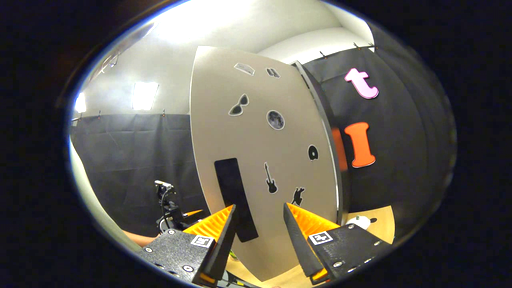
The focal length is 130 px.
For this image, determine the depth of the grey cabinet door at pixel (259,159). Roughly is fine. 17 cm
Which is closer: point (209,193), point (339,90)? Point (209,193)
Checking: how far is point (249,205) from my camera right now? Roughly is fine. 15 cm
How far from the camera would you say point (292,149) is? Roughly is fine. 22 cm
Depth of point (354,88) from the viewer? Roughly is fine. 44 cm
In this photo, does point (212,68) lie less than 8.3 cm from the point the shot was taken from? No
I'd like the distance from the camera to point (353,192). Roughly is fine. 47 cm
